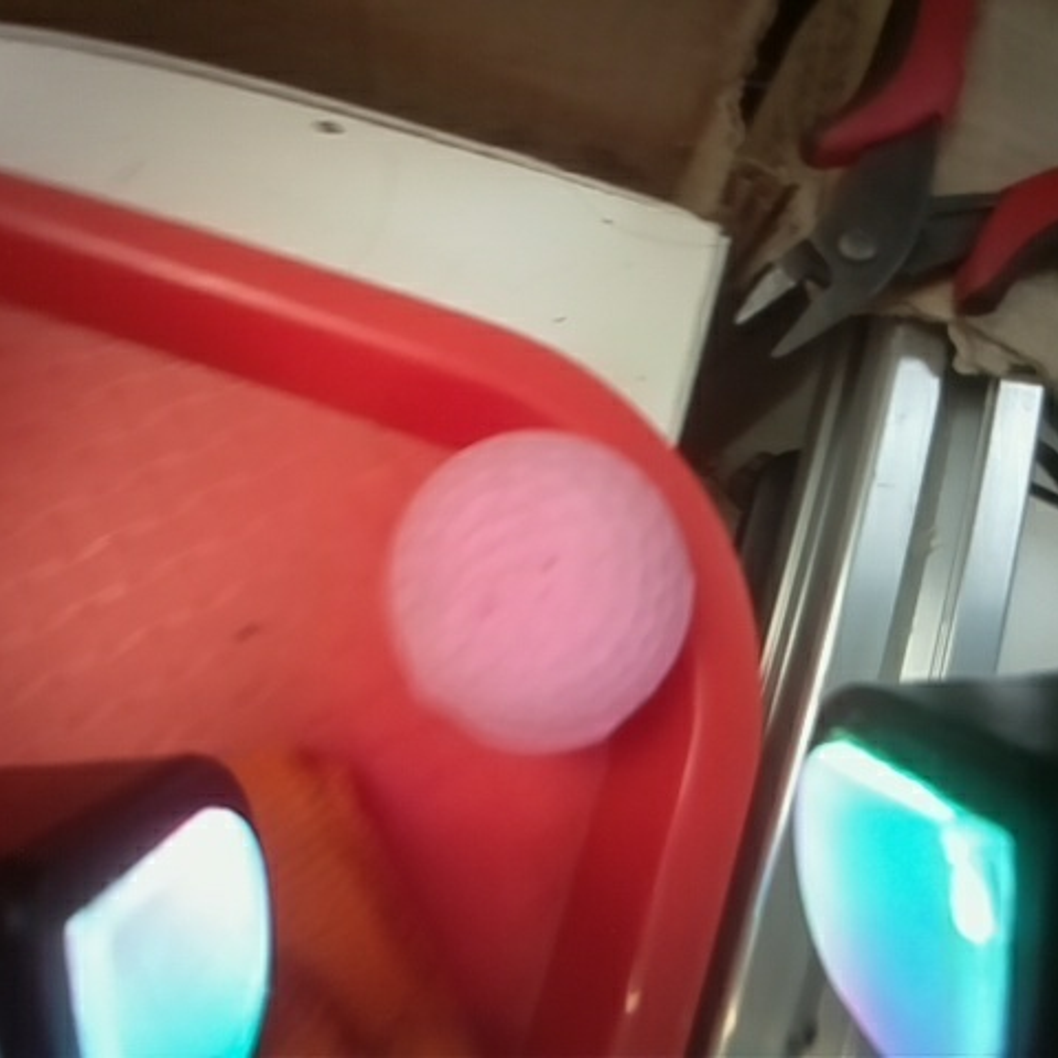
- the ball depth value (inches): 3
